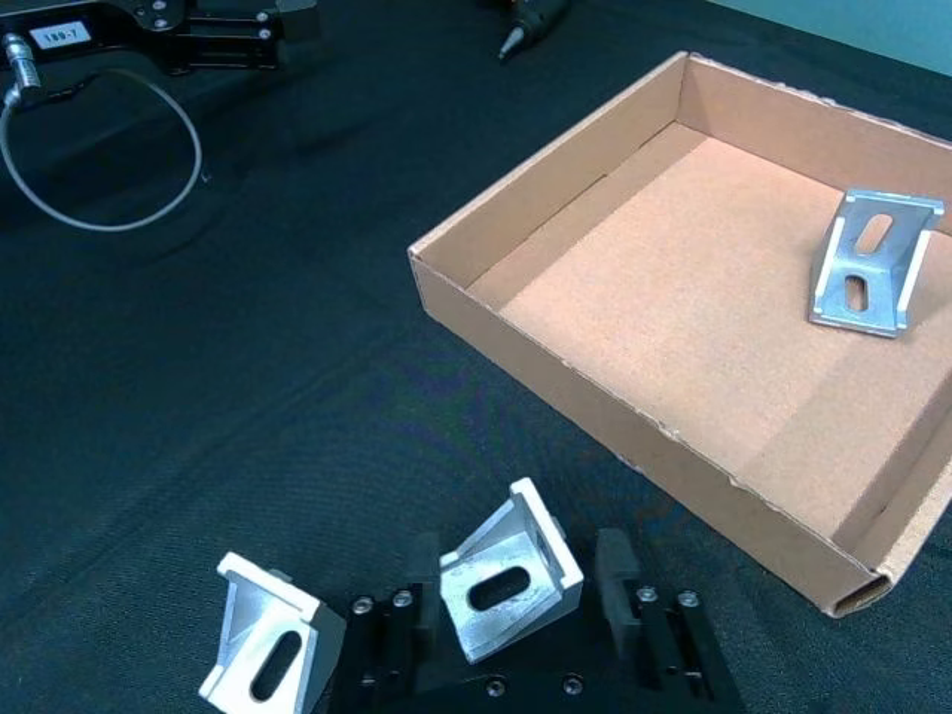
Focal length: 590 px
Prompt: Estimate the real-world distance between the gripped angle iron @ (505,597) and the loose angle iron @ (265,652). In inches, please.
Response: Around 3.2 in, point to point.

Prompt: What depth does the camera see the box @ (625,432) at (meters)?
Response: 0.208 m, roughly.

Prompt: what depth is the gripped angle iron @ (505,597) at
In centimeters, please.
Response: About 19.7 cm from the camera.

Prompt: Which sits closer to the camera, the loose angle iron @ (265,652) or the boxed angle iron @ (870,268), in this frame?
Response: Closer: the loose angle iron

